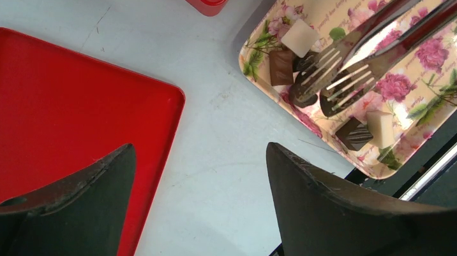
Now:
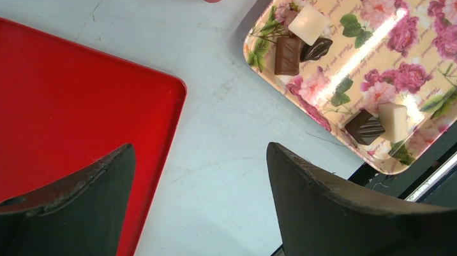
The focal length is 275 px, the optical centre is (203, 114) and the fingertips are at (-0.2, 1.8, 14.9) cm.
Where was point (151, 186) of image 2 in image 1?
[150, 190]
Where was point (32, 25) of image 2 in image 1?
[38, 36]
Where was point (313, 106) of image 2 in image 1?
[305, 114]
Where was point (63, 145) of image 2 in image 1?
[66, 150]
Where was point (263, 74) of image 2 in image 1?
[258, 83]
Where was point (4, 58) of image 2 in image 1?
[11, 67]
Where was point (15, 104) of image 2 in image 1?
[21, 111]
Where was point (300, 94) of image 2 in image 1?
[292, 102]
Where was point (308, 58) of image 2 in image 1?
[299, 69]
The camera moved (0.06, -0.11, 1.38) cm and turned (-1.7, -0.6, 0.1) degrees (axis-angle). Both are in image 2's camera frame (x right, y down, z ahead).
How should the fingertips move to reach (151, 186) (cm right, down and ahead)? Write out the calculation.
Match in image 1: (150, 190)
Lens distortion: small
Without the rotation = (150, 190) rotated by (1.7, 0.6, -0.1) degrees = (154, 181)
Shift in y = 181 - 186 = -5 px, too small to triangulate
Estimated depth ~ 29.5 cm
Right of the camera = (x - centre x) * depth / focal length = (151 - 203) * 29.5 / 275 = -5.6 cm
Down from the camera = (y - centre y) * depth / focal length = (186 - 114) * 29.5 / 275 = 7.7 cm
From the fingertips = (right, down, depth) - fingertips = (-5.6, 7.7, 29.5) - (-0.2, 1.8, 14.9) = (-5.4, 5.9, 14.6) cm
Between the fingers? no
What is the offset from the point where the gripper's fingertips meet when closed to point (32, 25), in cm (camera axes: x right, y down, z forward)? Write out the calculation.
Match in image 1: (38, 36)
Lens distortion: small
Without the rotation = (38, 36) rotated by (1.7, 0.6, -0.1) degrees = (40, 28)
Shift in x = 40 - 32 = 8 px, too small to triangulate
Estimated depth ~ 25.9 cm
Right of the camera ~ -16.3 cm
Down from the camera ~ -8.5 cm
From the fingertips = (right, down, depth) - fingertips = (-16.3, -8.5, 25.9) - (-0.2, 1.8, 14.9) = (-16.1, -10.3, 11.0) cm
Between the fingers? no
